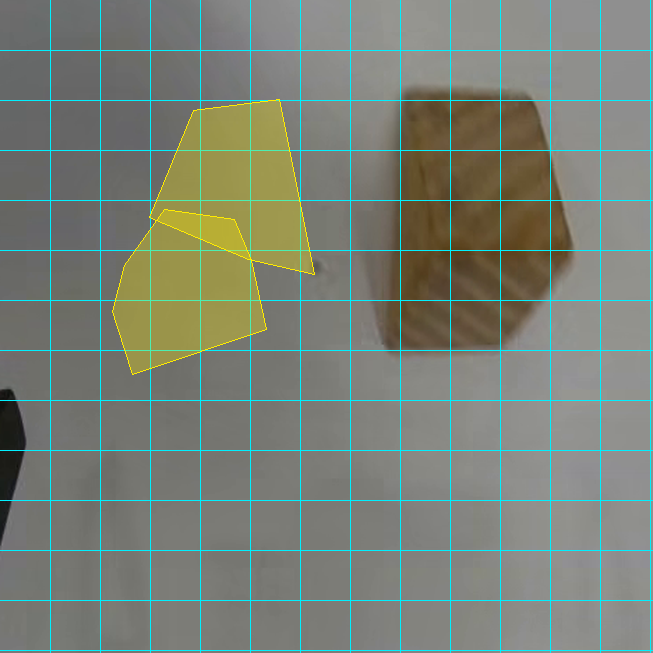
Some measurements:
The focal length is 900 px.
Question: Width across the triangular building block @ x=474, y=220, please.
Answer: 0.032 metres

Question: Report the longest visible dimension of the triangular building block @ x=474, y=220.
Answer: 0.048 metres

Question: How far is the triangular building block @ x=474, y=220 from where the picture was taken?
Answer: 0.158 metres

